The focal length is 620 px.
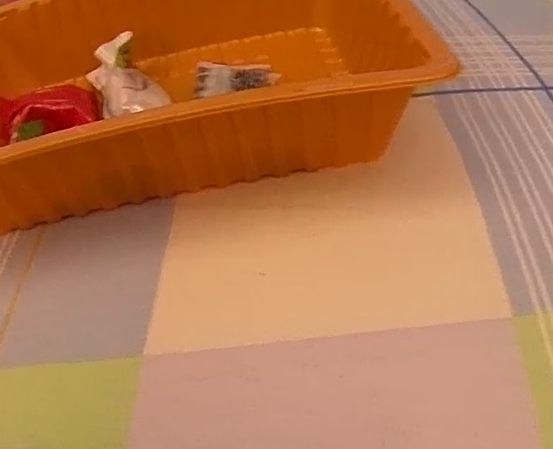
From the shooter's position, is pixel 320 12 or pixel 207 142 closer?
pixel 207 142

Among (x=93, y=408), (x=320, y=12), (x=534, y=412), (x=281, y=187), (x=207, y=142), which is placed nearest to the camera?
(x=534, y=412)

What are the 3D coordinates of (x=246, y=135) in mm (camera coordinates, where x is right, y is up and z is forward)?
(-13, 41, 289)

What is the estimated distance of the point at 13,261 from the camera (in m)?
0.299

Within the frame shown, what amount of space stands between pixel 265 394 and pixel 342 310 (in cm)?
4.9

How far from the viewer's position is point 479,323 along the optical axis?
23.5 centimetres

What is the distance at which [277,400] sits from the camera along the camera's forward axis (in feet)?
0.718

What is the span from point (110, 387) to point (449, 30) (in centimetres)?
34.7

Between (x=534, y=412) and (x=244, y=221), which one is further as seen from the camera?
(x=244, y=221)

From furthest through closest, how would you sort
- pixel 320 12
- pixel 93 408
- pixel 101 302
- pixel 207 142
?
pixel 320 12 → pixel 207 142 → pixel 101 302 → pixel 93 408

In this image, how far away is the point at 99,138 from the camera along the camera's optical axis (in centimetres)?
25.8

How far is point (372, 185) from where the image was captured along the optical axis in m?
0.308

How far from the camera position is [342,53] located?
0.396 metres

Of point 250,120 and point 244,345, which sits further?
point 250,120

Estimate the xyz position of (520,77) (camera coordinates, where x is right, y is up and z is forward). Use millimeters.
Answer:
(154, 98, 376)

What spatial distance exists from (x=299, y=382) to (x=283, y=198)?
108mm

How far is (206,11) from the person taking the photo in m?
0.424

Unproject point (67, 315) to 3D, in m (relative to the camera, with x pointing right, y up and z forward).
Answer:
(-0.091, -0.038, 0.265)

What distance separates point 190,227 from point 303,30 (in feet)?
0.671

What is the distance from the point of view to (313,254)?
0.902ft

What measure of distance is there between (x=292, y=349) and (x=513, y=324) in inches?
3.45

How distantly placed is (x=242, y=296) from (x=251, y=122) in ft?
0.260

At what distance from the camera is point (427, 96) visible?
1.204 ft
